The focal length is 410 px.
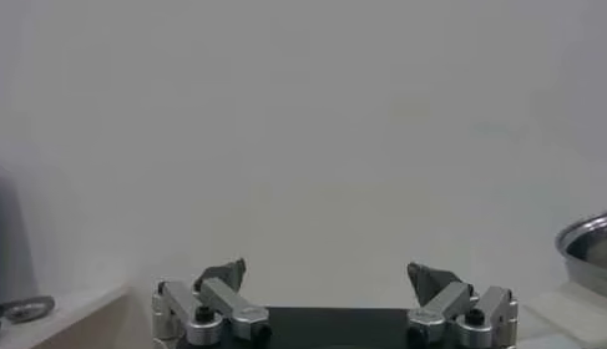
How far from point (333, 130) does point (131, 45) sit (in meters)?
0.365

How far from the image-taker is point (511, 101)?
0.618 meters

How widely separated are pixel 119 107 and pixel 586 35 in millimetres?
746

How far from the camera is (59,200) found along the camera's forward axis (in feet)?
2.322

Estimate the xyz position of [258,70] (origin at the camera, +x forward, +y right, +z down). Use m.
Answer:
(0.661, -0.072, -0.168)

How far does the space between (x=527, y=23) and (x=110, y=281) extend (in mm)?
792

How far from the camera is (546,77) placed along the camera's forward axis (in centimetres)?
60.9

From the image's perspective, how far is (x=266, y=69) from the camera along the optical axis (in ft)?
2.164

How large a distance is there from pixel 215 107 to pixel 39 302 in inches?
14.65

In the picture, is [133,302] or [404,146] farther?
[133,302]

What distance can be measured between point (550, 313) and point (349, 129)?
419 mm

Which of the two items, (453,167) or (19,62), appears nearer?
(453,167)

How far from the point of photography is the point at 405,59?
63.3 cm

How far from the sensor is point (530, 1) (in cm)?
60.6

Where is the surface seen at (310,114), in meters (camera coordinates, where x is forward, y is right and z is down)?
(0.655, 0.012, -0.097)

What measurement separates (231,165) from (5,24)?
0.462m

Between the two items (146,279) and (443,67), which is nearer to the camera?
(443,67)

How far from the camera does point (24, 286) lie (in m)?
0.721

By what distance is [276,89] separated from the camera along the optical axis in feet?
2.163

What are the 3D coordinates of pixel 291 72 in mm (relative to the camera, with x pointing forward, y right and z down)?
(655, -20, -162)

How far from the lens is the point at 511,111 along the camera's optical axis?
24.36 inches
